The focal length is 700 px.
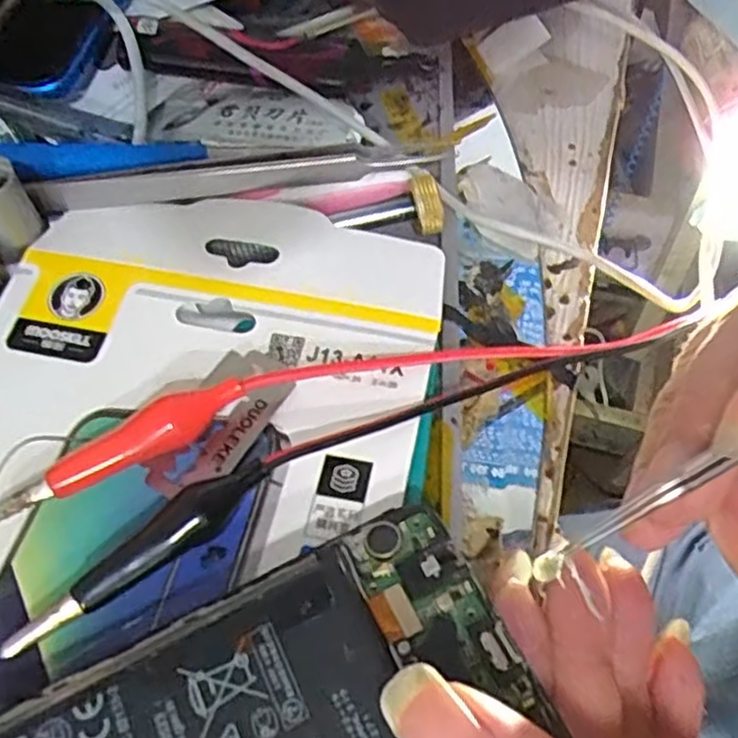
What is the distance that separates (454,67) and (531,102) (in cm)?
3.3

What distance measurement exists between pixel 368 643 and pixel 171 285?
4.48 inches

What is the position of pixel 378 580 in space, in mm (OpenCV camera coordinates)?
(2, 44, 149)

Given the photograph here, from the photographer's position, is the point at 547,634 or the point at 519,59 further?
the point at 519,59

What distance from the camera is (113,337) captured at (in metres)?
0.194

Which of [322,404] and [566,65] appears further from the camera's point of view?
[566,65]

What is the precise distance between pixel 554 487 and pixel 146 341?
0.377 ft

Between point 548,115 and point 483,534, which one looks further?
point 548,115

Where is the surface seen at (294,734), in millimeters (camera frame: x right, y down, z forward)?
(-13, 65, 129)

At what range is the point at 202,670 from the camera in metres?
0.136

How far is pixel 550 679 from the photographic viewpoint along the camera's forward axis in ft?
0.480

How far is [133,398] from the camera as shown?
0.607ft

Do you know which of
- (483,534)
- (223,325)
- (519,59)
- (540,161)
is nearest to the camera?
(483,534)

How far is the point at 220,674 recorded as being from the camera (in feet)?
0.444

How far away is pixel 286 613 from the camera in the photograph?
0.140 metres

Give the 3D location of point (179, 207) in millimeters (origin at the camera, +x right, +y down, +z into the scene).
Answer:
(-58, -50, 220)

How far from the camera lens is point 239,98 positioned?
0.843 feet

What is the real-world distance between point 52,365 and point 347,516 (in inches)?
3.51

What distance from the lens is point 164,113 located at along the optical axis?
0.846 ft

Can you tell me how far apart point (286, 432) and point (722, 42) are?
282 mm

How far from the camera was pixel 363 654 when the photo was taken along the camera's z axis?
13.6 cm

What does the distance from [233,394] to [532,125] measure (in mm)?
163

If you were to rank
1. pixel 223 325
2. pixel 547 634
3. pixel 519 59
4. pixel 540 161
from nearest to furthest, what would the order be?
pixel 547 634 < pixel 223 325 < pixel 540 161 < pixel 519 59
